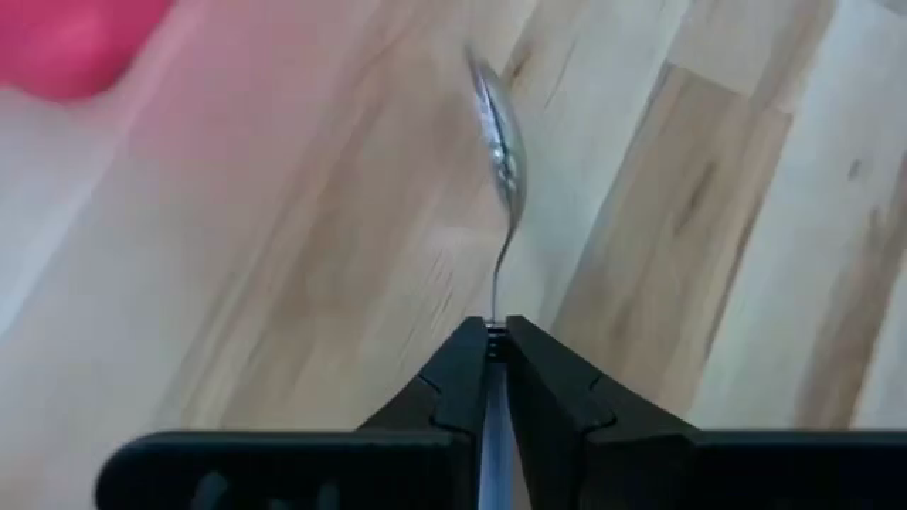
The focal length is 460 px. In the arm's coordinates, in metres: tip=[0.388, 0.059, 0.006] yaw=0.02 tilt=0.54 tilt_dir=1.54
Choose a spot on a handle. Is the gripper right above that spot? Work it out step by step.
Handle: at (495, 296)
Where the gripper would land: (491, 341)
Gap right in the picture ≈ 0.001 m
Gap up in the picture ≈ 0.013 m
Picture right, in the arm's axes = (cos(yaw), sin(yaw)) = (cos(0.02), sin(0.02)) = (1.000, 0.020)
Picture up, in the arm's axes = (-sin(yaw), cos(yaw)) = (-0.020, 1.000)
Move = gap right * picture right + gap up * picture up = 0.001 * (1.000, 0.020) + 0.013 * (-0.020, 1.000) = (0.001, 0.013) m
Goal = tip + move = (0.388, 0.059) + (0.001, 0.013) = (0.389, 0.072) m
Distance to move = sqrt(0.001^2 + 0.013^2) = 0.013 m
Lined up (within 0.02 m)? 0.013 < 0.02, so yes
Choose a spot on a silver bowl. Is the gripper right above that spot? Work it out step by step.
Silver bowl: at (499, 135)
Where the gripper would land: (491, 341)
Gap right in the picture ≈ 0.003 m
Gap up in the picture ≈ 0.061 m
Picture right, in the arm's axes = (cos(yaw), sin(yaw)) = (cos(0.02), sin(0.02)) = (1.000, 0.020)
Picture up, in the arm's axes = (-sin(yaw), cos(yaw)) = (-0.020, 1.000)
Move = gap right * picture right + gap up * picture up = 0.003 * (1.000, 0.020) + 0.061 * (-0.020, 1.000) = (0.002, 0.061) m
Goal = tip + move = (0.388, 0.059) + (0.002, 0.061) = (0.390, 0.120) m
Distance to move = sqrt(0.002^2 + 0.061^2) = 0.061 m
Lined up (within 0.02 m)? 0.061 >= 0.02, so no
